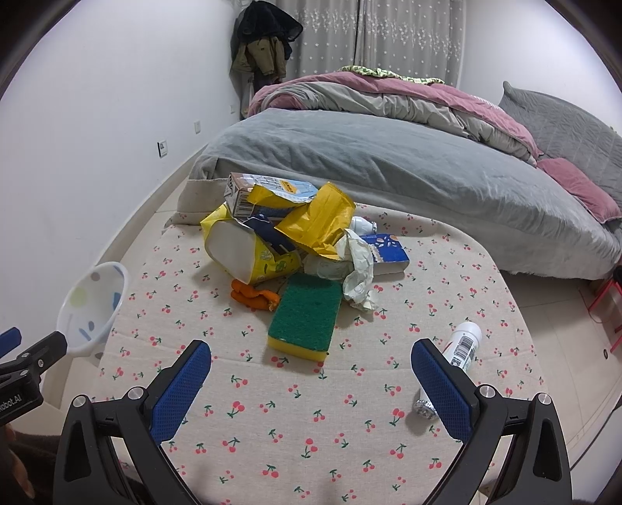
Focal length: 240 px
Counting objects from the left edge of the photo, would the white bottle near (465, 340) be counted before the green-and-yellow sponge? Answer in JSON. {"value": "no"}
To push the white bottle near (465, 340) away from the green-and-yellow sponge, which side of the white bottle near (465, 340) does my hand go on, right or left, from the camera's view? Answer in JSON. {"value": "left"}
